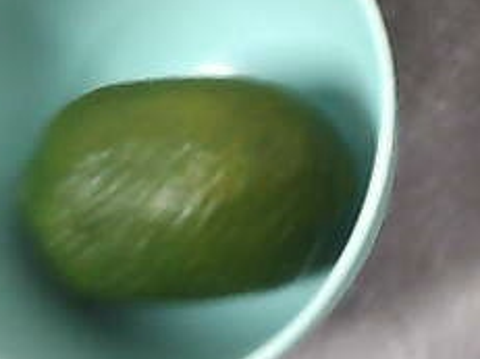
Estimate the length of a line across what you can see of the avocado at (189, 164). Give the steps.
Real size ≈ 4.9 cm
Edge pixels: (189, 77), (189, 299)
Size in the image = 299 - 77 = 222 px
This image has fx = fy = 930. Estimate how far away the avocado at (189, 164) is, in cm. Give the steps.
Depth = focal length * real size / size in the image = 930 * 4.9 / 222 = 20.5 cm
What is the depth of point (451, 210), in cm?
22.8
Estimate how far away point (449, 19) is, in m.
0.24
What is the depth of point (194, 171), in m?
0.20
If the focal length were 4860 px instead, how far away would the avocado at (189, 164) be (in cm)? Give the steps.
Depth = focal length * real size / size in the image = 4860 * 4.9 / 222 = 107.3 cm
